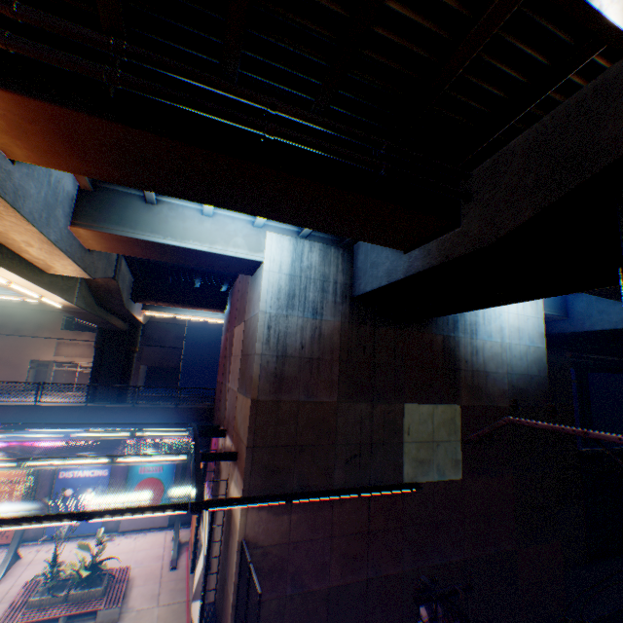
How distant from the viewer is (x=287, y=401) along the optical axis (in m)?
10.9

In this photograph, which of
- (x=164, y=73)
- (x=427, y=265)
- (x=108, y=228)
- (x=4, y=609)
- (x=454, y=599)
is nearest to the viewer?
(x=164, y=73)

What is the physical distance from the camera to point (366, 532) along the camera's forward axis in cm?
1125

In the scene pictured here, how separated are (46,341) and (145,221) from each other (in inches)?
1388

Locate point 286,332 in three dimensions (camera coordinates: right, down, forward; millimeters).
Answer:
(-896, 755, 11242)

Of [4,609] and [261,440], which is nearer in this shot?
[261,440]

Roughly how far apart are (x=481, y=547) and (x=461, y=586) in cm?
941

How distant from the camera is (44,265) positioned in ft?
34.6

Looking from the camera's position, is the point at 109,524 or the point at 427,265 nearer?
the point at 427,265

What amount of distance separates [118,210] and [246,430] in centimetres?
821

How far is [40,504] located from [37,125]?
20836 millimetres

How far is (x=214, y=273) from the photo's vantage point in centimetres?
1841

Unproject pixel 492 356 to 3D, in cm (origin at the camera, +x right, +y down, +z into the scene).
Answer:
(860, 216, 1484)

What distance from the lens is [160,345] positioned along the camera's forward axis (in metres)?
39.0

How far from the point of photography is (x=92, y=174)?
6562 mm

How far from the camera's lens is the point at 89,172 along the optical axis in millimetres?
6500

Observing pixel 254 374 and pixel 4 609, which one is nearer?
pixel 254 374

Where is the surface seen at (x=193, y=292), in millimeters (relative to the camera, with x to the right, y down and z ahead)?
(-7956, -1277, 20953)

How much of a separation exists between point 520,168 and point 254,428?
10.0 m

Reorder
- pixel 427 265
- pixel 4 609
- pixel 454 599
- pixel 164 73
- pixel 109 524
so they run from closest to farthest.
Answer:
pixel 164 73
pixel 454 599
pixel 427 265
pixel 4 609
pixel 109 524

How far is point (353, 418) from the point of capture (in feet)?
38.5

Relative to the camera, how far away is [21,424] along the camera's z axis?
13.8 metres

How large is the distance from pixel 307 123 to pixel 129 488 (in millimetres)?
21736
